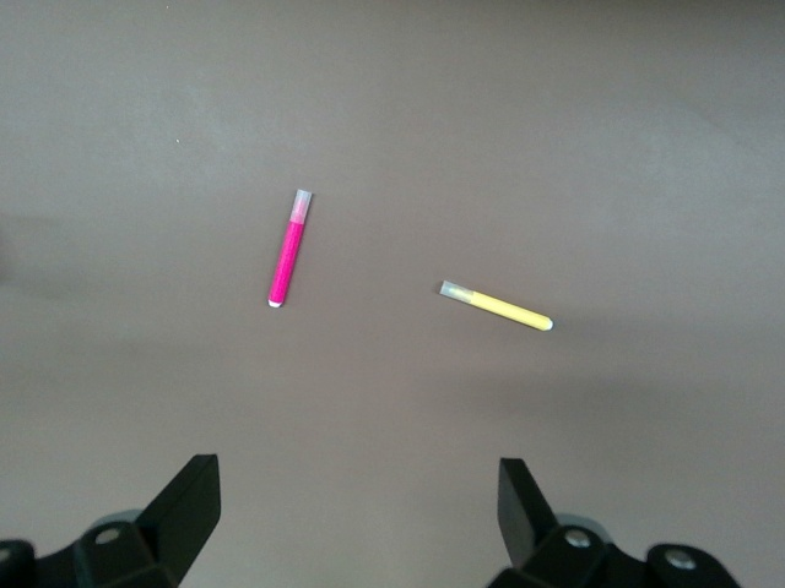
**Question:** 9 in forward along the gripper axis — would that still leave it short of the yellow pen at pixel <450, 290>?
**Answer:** yes

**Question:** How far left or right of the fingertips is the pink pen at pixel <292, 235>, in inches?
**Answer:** Around 3.9 in left.

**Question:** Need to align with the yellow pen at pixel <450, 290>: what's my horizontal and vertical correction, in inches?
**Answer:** That's 3.0 in right and 0.9 in up.

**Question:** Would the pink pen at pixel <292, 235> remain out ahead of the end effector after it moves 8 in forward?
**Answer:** yes

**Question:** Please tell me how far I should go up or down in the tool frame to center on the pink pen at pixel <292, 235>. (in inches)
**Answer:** You need 3.3 in up.

